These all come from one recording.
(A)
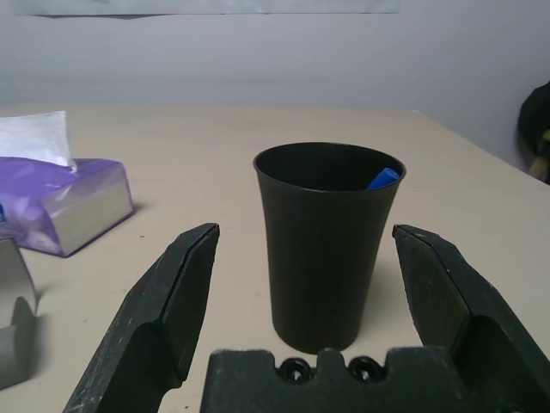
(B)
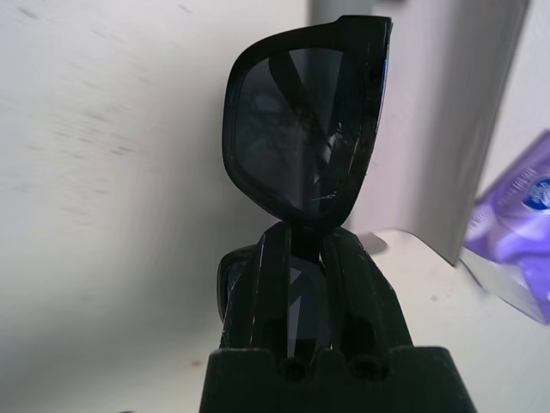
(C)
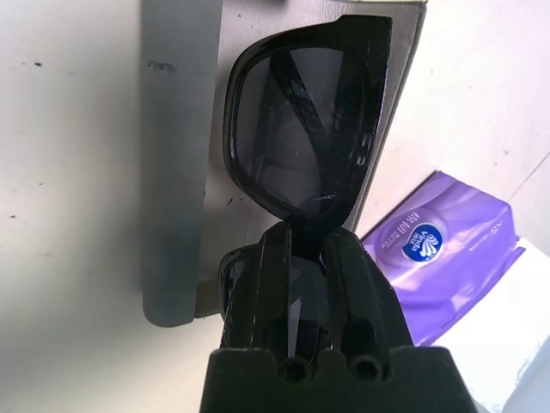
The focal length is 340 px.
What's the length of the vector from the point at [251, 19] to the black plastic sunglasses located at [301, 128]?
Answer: 5.3 cm
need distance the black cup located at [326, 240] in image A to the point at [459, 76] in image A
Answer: 131.9 cm
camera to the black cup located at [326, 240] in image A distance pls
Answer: 17.1 cm
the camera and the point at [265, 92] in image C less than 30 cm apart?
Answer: yes
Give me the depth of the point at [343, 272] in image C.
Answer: 9.5 cm
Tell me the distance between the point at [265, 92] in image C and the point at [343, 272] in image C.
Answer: 6.5 cm
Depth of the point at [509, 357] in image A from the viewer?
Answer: 7.0 cm
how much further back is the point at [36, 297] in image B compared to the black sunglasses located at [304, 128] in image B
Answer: 5.5 cm
